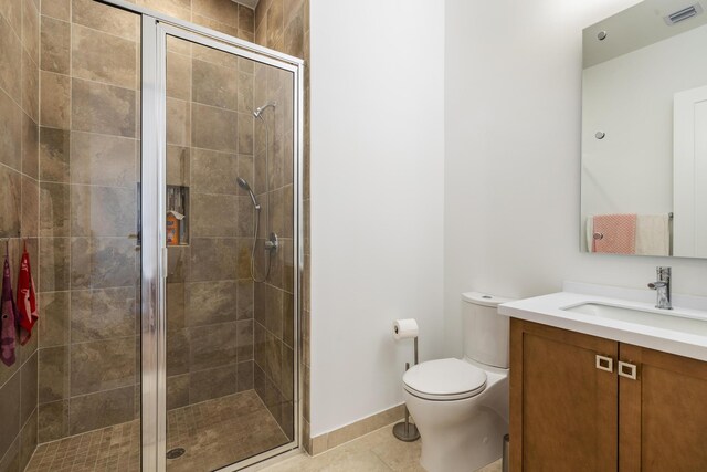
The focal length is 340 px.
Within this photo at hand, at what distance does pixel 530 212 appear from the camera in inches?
69.8

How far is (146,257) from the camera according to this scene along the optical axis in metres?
1.42

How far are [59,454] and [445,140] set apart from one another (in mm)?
2711

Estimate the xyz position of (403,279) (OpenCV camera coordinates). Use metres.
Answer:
(0.31, 0.26, 2.07)

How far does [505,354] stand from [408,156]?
4.02ft

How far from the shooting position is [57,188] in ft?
5.42

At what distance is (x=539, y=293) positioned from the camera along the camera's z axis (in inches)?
67.8

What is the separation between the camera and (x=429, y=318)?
2.18 meters

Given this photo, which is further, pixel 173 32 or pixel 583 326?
pixel 173 32

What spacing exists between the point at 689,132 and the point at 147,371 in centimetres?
235

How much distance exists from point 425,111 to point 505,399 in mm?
1707

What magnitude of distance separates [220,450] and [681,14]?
2.69 metres

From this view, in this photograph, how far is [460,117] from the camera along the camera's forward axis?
84.9 inches

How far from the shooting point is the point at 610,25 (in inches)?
57.7

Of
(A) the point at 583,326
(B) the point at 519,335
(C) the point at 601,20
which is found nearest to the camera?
(A) the point at 583,326

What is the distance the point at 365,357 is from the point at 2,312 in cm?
157

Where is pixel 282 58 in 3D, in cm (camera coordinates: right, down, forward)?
(-36, -90, 171)

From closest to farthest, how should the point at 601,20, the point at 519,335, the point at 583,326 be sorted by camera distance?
the point at 583,326 → the point at 519,335 → the point at 601,20

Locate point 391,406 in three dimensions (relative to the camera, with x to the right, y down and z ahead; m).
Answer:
(0.23, 1.01, 2.01)

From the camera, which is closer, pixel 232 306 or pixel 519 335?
pixel 519 335

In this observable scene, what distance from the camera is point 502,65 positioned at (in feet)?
6.31

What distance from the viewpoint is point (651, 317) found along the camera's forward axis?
1.27 metres

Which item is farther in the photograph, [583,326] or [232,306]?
[232,306]
